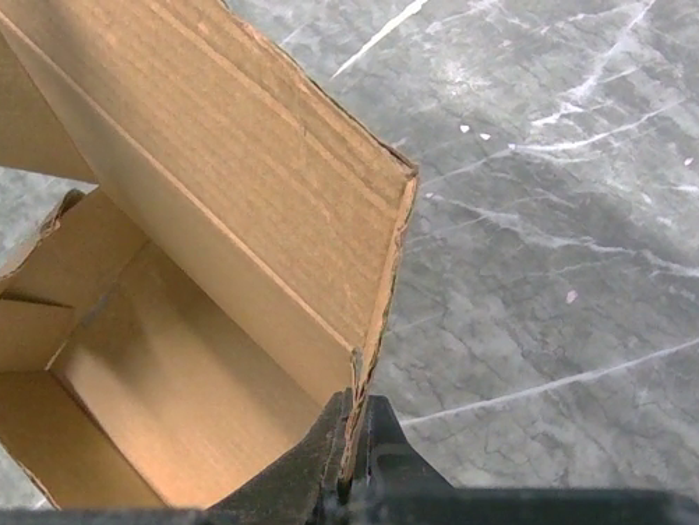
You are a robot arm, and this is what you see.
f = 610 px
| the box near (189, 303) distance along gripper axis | 11.7 cm |
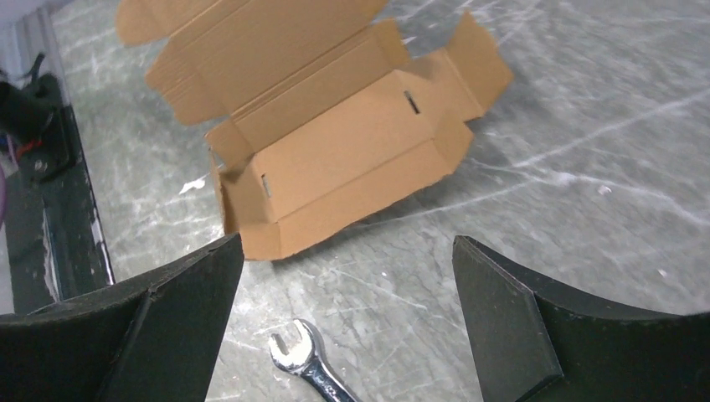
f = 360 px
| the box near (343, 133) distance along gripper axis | 21.1 cm |
